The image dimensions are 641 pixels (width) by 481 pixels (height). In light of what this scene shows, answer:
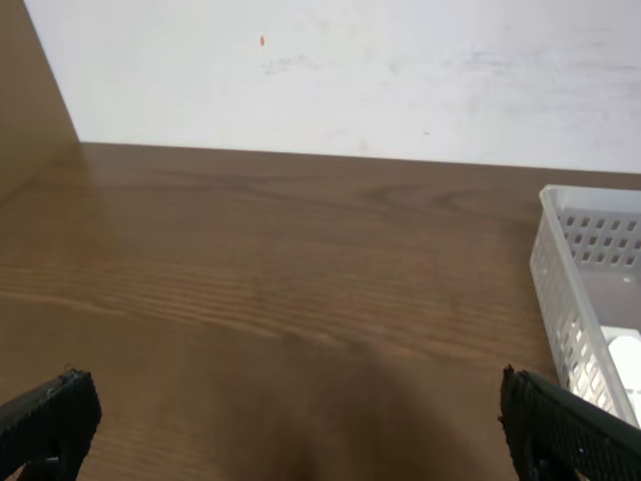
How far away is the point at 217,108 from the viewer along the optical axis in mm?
643

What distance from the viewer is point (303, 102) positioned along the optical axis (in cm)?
61.5

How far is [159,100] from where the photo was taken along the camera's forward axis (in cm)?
65.0

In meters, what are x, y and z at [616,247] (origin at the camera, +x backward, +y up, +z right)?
(-0.442, -0.007, 0.290)

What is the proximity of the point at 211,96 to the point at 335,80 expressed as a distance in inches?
7.33

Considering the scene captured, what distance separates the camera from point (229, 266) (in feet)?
1.553

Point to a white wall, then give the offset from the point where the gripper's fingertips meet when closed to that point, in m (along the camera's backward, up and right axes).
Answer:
(399, 67), offset (-0.470, 0.257, 0.108)

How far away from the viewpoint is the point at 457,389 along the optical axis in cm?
35.6

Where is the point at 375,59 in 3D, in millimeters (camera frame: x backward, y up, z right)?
(-564, 233, 70)

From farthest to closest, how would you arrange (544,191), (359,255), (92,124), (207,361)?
(92,124) → (359,255) → (544,191) → (207,361)

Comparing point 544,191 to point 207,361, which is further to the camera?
point 544,191

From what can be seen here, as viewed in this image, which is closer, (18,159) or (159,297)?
(159,297)

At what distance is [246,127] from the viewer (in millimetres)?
654

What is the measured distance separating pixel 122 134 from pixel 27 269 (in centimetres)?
30.7

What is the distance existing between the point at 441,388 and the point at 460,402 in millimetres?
17

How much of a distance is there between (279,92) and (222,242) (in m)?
0.243

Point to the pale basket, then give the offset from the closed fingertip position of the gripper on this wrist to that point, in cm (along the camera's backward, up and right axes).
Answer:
(632,267), offset (-35.3, 0.7, 31.7)

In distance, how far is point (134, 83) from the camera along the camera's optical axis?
63.7cm

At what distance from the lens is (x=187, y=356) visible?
1.254 feet
